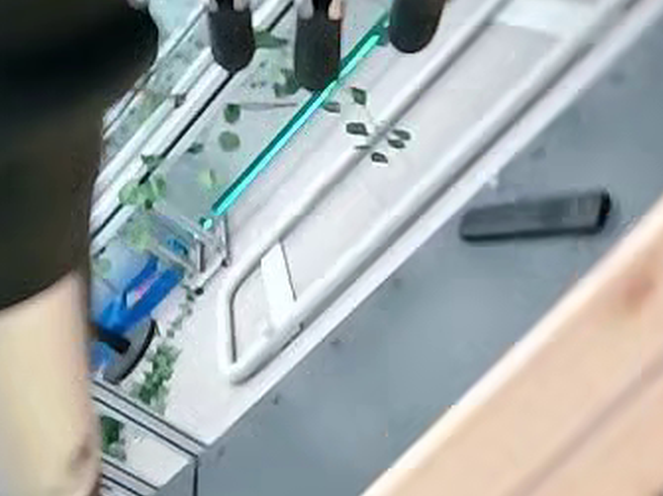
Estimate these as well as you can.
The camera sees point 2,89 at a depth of 6.2 centimeters.
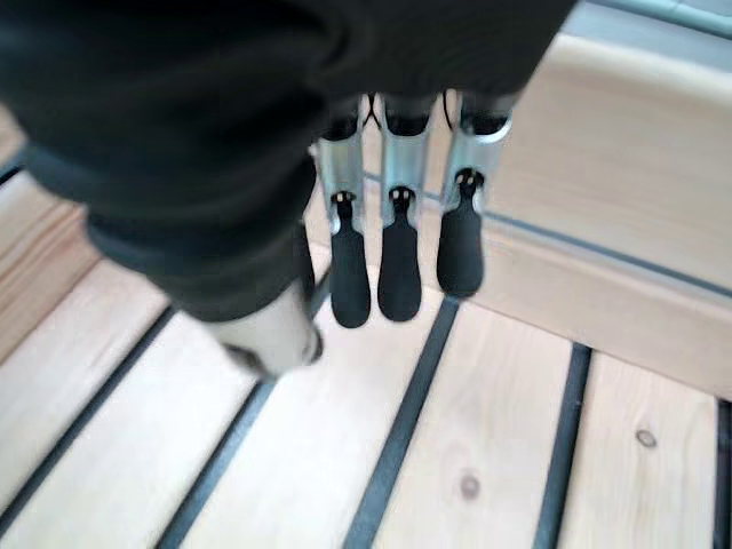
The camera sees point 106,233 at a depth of 7.3 centimeters.
